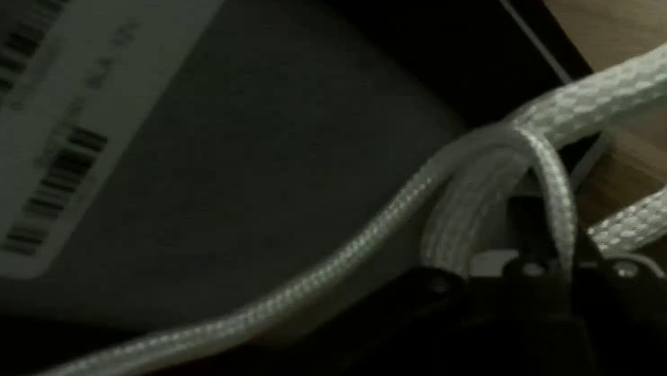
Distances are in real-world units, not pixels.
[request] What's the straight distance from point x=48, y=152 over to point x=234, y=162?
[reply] around 4 centimetres
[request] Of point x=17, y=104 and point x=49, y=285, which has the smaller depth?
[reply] point x=17, y=104
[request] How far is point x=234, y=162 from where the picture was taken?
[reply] around 14 centimetres
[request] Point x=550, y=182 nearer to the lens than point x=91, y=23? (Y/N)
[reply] N
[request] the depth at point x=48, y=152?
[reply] around 12 centimetres
